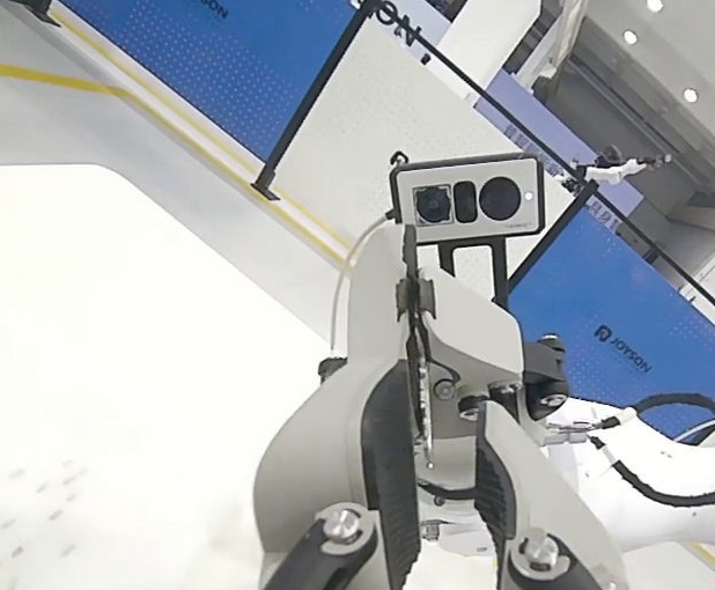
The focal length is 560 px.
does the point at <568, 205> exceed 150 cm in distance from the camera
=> Yes.
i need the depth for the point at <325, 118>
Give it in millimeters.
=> About 3354 mm.
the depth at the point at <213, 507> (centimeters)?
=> About 37.2 cm.
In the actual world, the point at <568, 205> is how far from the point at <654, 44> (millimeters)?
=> About 4574 mm.
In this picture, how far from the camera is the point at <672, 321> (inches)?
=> About 113.8 in.
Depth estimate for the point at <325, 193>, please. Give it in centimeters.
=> About 345.4 cm.
